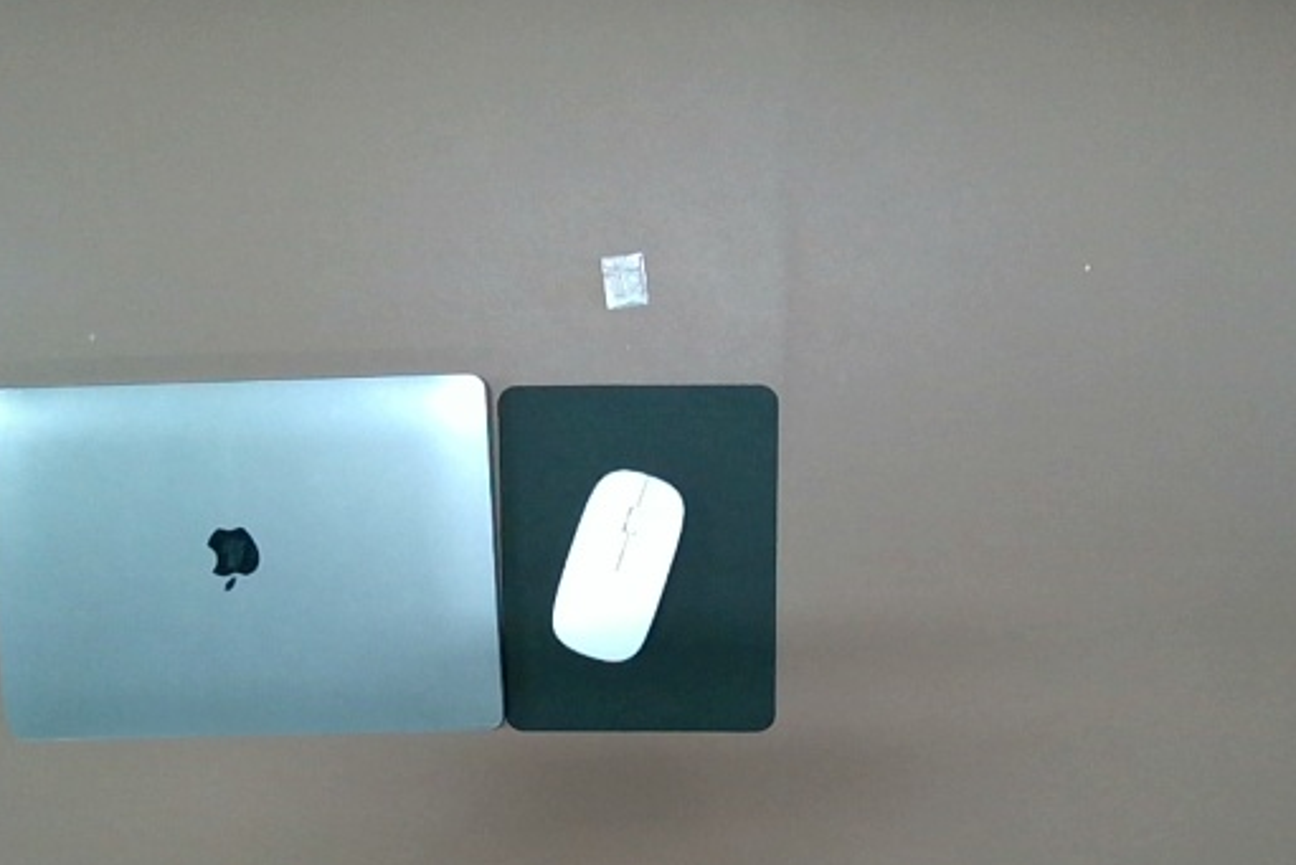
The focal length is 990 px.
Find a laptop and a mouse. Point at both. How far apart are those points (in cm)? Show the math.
Laptop: at (237, 556), depth ~ 57.7 cm
Mouse: at (625, 544), depth ~ 56.4 cm
Difference across the image ~ 23.0 cm
Depth difference = 57.7 - 56.4 = 1.3 cm
Distance = sqrt(difference across the image**2 + depth difference**2) = sqrt(23.0**2 + 1.3**2) = 23.0 cm
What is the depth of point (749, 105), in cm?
55.0
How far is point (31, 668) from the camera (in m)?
0.591
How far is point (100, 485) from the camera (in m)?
0.573
